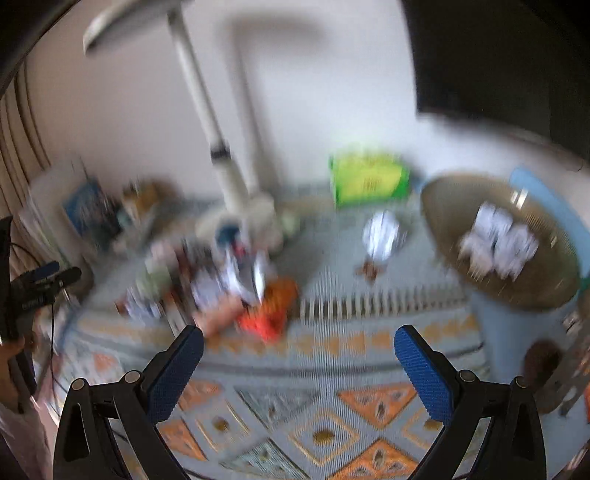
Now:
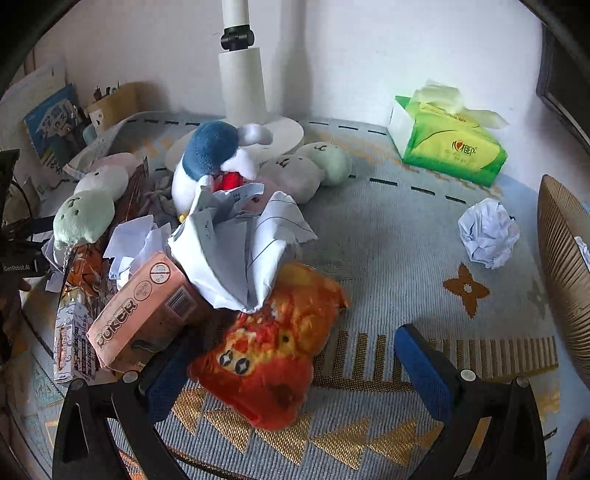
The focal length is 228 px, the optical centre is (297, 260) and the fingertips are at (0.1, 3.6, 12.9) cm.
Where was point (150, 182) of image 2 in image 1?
[192, 252]
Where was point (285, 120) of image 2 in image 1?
[262, 195]
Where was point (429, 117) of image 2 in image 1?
[346, 171]
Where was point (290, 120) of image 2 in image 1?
[265, 194]
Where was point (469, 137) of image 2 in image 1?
[374, 176]
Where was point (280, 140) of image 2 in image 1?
[261, 212]
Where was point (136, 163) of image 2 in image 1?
[177, 241]
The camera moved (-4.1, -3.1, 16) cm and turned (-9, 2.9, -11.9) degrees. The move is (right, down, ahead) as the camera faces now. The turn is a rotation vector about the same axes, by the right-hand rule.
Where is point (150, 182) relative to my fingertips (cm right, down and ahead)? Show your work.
Same point in image 1: (192, 252)
Lens distortion: too large to triangulate
Depth ≈ 18.0 cm
Right of the camera ≈ -14.5 cm
Down from the camera ≈ -7.7 cm
Offset = (right, down, depth) − fingertips = (-14.5, -7.7, 18.0) − (0.1, 3.6, 12.9) = (-14.6, -11.3, 5.1) cm
Between the fingers? no
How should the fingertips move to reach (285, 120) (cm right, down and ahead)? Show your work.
Same point in image 1: (262, 195)
Lens distortion: too large to triangulate
Depth ≈ 23.9 cm
Right of the camera ≈ -1.5 cm
Down from the camera ≈ -17.1 cm
Offset = (right, down, depth) − fingertips = (-1.5, -17.1, 23.9) − (0.1, 3.6, 12.9) = (-1.6, -20.7, 11.0) cm
Between the fingers? no
